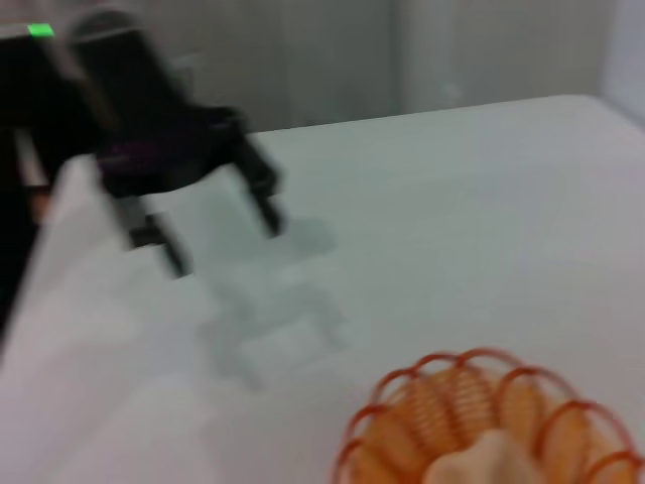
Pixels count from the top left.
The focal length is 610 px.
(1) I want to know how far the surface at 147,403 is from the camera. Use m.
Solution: roughly 0.377 m
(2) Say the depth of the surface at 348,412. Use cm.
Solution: roughly 36.5 cm
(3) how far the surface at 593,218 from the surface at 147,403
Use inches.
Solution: roughly 15.3 in
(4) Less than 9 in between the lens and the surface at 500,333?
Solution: no
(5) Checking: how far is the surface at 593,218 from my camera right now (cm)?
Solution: roughly 52.8 cm
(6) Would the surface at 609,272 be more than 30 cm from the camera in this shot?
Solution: yes
